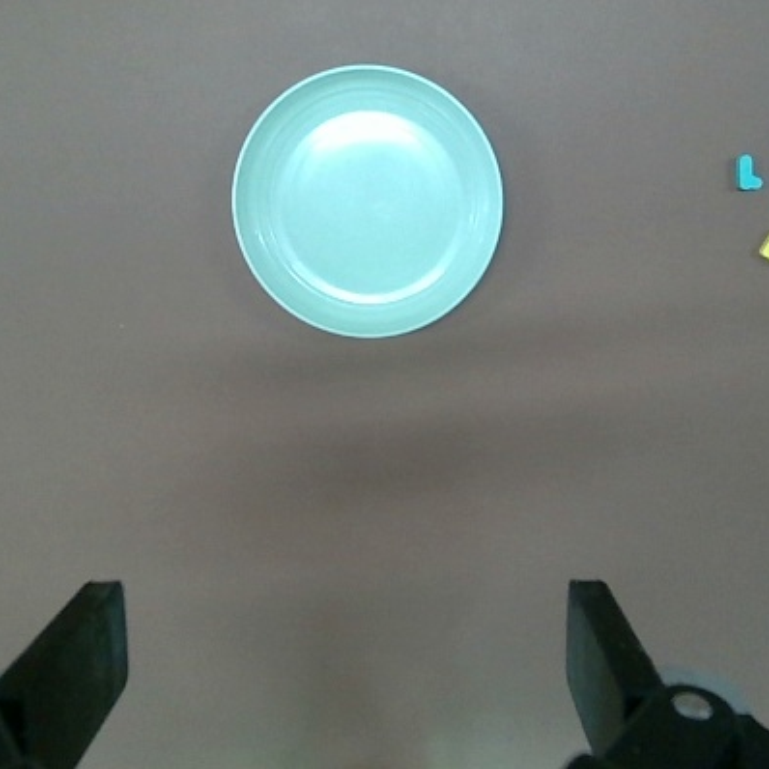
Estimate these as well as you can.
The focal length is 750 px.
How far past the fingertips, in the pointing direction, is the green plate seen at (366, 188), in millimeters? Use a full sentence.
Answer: Along the tool axis, the green plate seen at (366, 188) sits beyond the tool tip by 409 millimeters.
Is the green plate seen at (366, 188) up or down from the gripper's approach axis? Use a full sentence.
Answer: In the tool frame, the vertical direction toward the green plate seen at (366, 188) is up.
